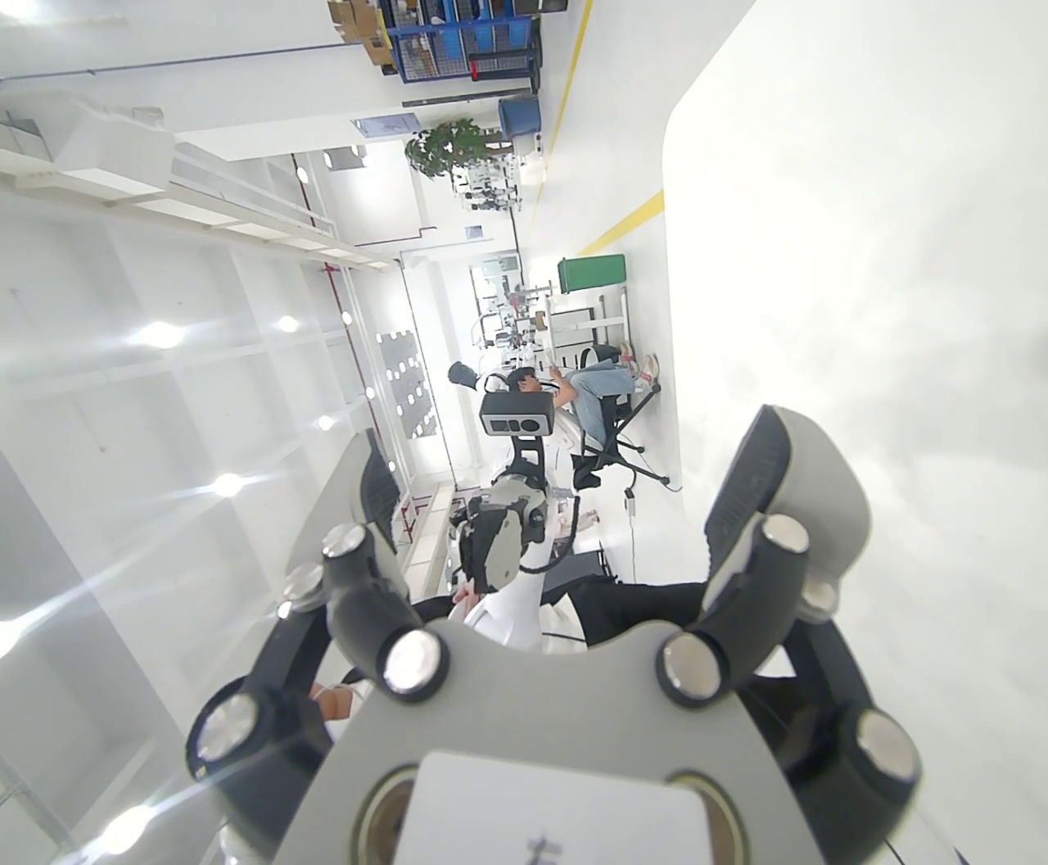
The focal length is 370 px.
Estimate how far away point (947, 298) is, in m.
0.195
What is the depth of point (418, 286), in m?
6.628
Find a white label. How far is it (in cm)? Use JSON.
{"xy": [475, 809], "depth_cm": 4.5}
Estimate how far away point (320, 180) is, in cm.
602.1
